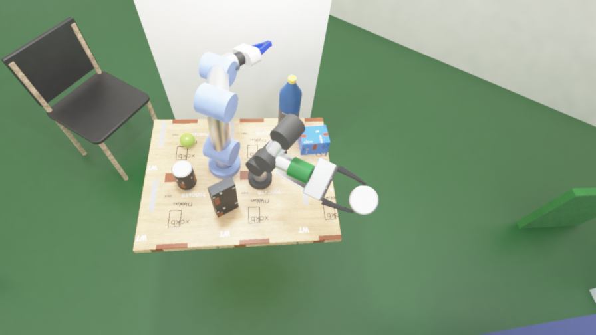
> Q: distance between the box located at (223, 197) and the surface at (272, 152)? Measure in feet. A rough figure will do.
From the box located at (223, 197) to the surface at (272, 152) it is 1 ft.
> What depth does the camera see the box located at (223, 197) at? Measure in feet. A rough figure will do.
The box located at (223, 197) is at a depth of 4 ft.
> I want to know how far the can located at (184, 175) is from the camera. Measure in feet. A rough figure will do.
The estimated depth of the can located at (184, 175) from the camera is 4 ft.
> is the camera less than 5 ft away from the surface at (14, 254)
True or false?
false
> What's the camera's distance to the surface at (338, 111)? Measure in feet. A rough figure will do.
The surface at (338, 111) is at a depth of 9 ft.
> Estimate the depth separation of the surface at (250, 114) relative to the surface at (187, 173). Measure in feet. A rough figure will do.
The depth of the surface at (250, 114) minus the depth of the surface at (187, 173) comes out to 2 ft.
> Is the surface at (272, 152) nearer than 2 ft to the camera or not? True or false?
false
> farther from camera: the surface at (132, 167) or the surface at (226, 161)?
Of the pair the surface at (132, 167) and the surface at (226, 161), the one farther out is the surface at (132, 167).
